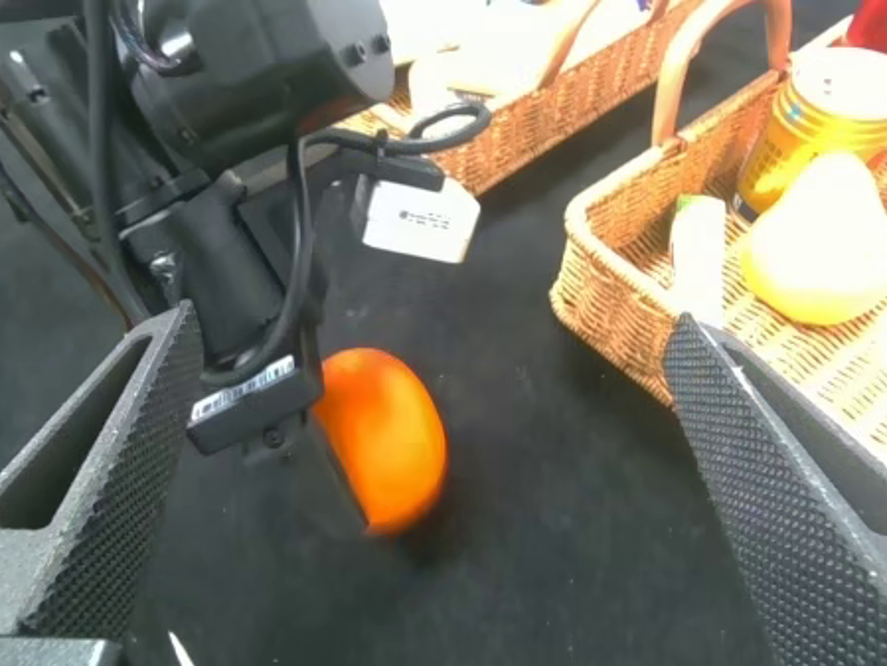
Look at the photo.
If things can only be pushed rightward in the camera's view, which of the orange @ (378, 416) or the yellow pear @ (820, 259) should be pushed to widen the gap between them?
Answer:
the yellow pear
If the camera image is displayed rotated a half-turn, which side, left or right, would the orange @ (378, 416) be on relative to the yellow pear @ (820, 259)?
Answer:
right
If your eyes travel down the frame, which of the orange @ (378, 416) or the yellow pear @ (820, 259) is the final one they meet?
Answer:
the orange
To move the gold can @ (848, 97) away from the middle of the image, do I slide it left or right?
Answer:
right
